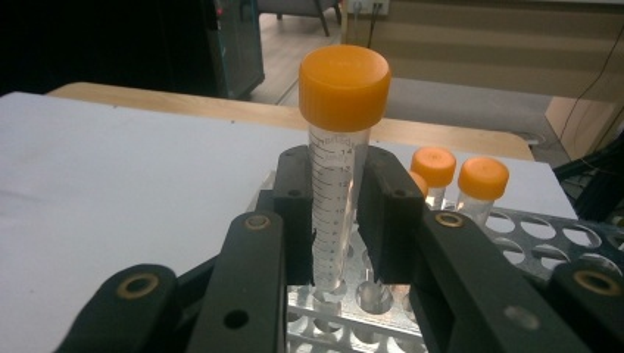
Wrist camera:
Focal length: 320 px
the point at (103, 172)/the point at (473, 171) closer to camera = the point at (473, 171)
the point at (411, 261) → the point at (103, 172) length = 0.38 meters
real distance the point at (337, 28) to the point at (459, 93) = 1.83 meters
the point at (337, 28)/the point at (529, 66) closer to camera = the point at (529, 66)
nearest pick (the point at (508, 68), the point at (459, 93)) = the point at (508, 68)
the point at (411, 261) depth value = 0.08 meters
